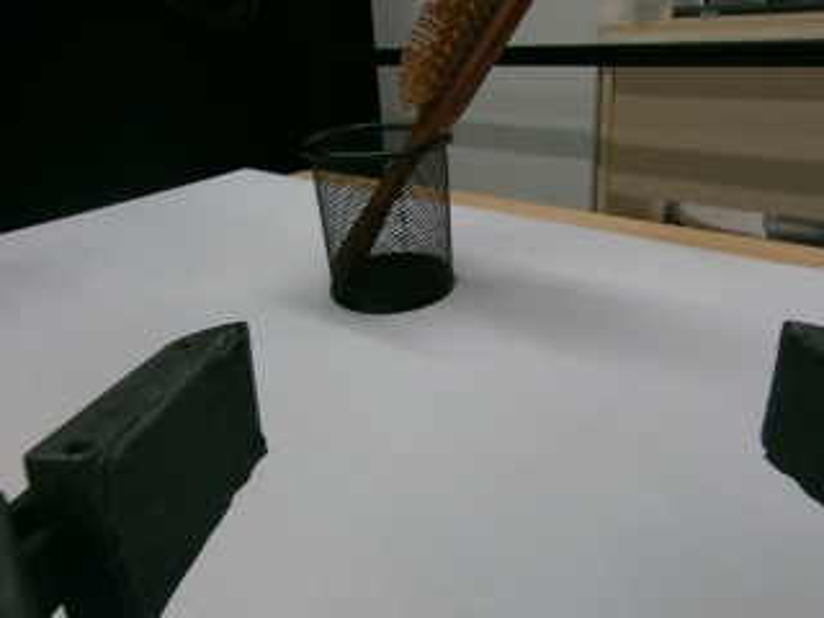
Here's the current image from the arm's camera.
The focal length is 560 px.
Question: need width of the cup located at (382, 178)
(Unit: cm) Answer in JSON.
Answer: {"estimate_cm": 7.4}

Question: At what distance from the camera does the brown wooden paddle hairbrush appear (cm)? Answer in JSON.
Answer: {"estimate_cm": 28.2}

